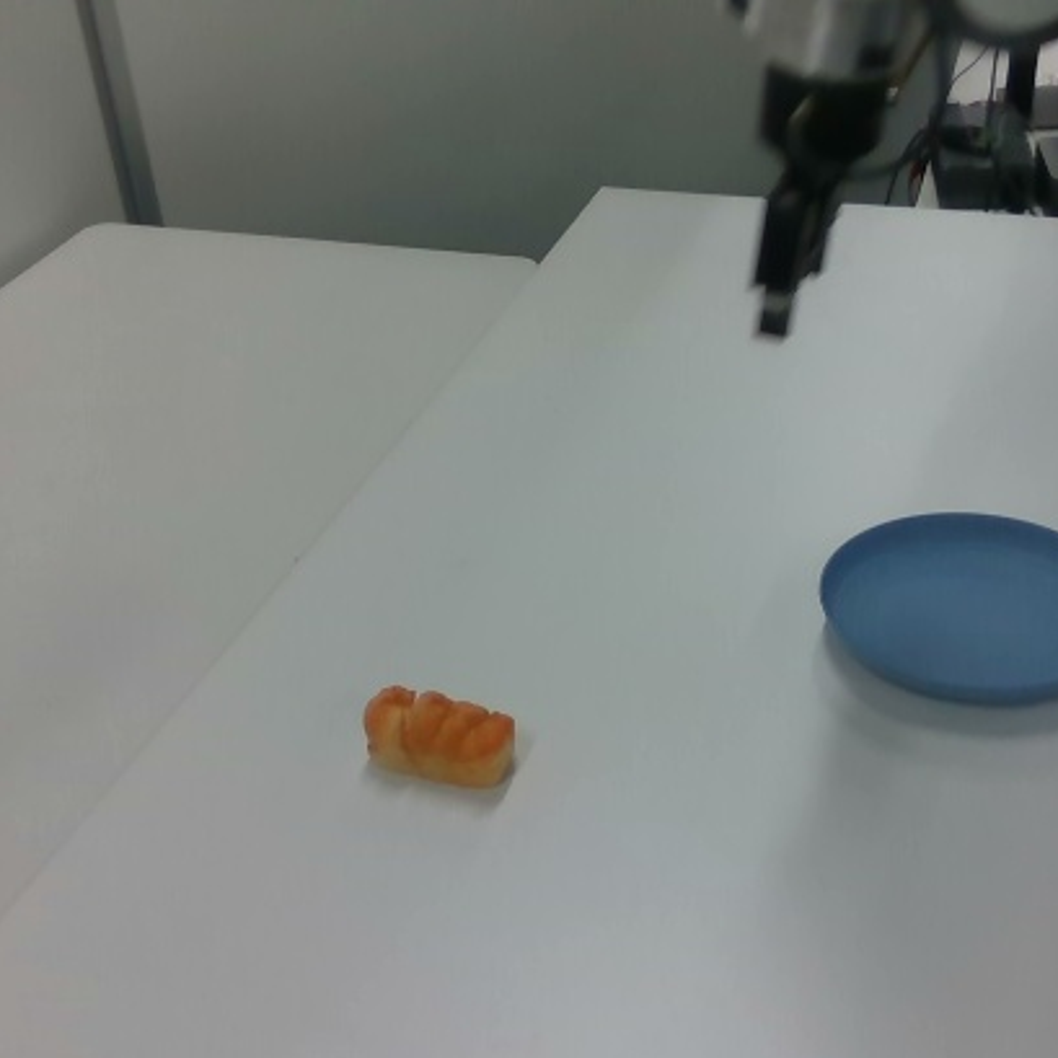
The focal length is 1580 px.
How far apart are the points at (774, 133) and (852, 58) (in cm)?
7.0
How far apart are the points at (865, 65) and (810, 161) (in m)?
0.065
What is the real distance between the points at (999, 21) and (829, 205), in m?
0.201
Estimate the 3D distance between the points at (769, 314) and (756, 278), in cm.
3.8
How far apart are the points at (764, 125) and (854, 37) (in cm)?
8.5
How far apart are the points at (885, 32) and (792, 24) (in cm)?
5.2
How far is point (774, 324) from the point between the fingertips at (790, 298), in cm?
5.6
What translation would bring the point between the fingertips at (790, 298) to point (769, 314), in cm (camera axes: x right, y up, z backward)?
-2.2, -2.0, 5.2
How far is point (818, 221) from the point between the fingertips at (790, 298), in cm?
8.2
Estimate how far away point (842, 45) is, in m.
0.891
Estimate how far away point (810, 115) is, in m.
0.927
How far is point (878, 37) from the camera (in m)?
0.891
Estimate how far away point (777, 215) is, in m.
0.941
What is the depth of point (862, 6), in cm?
87.6
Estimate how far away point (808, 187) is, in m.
0.954
